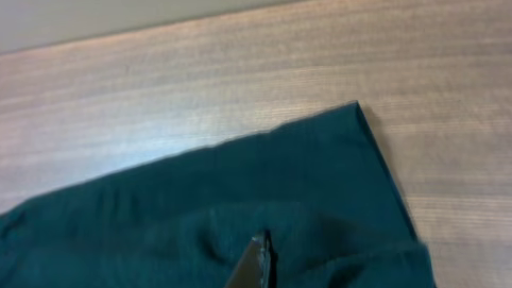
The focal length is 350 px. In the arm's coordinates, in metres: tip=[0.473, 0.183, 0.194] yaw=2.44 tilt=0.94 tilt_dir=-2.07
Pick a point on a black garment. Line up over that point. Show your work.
Black garment: at (126, 242)
Where the gripper would land: (354, 281)
Error right in the image ≈ -0.214 m
Error up in the image ≈ 0.035 m
Image right, in the arm's axes = (cos(yaw), sin(yaw)) = (cos(2.44), sin(2.44)) = (-0.764, 0.645)
Image up, in the arm's axes = (-sin(yaw), cos(yaw)) = (-0.645, -0.764)
Move = error right × image right + error up × image up = -0.214 × (-0.764, 0.645) + 0.035 × (-0.645, -0.764) = (0.141, -0.165) m
Goal = tip + move = (0.473, 0.183) + (0.141, -0.165) = (0.614, 0.018) m
Distance to move = √(0.141² + (-0.165)²) = 0.217 m
Lined up already (within 0.02 m)? 0.217 ≥ 0.02, so no
